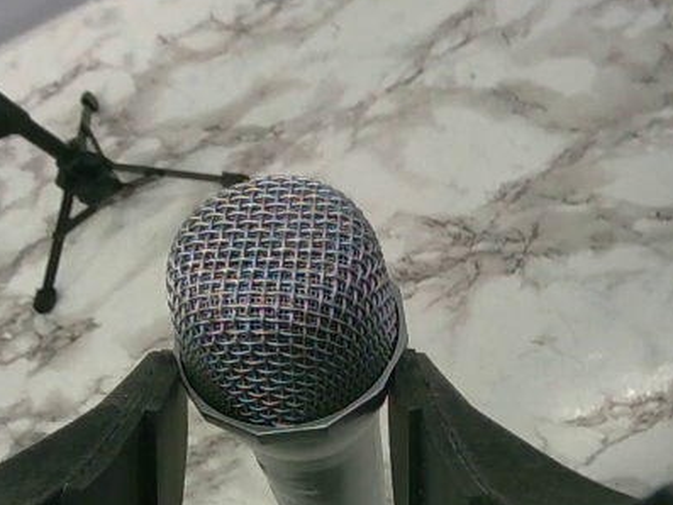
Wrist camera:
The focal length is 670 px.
**Question:** How far is point x=205, y=365 from where the picture was taken? Tell me briefly.
**Answer:** About 123mm.

**Question:** Please identify which of point x=448, y=492 and point x=580, y=266 is nearest the camera. Tell me briefly.
**Answer:** Point x=448, y=492 is nearer.

**Question:** What depth does the camera see point x=55, y=283 at? Tell me briefly.
**Answer:** Estimated at 537mm.

**Question:** Point x=650, y=178 — depth? Tell me briefly.
**Answer:** 412mm.

**Question:** Determine whether point x=633, y=85 or point x=363, y=22 is closer to the camera. Tell me briefly.
**Answer:** Point x=633, y=85 is nearer the lens.

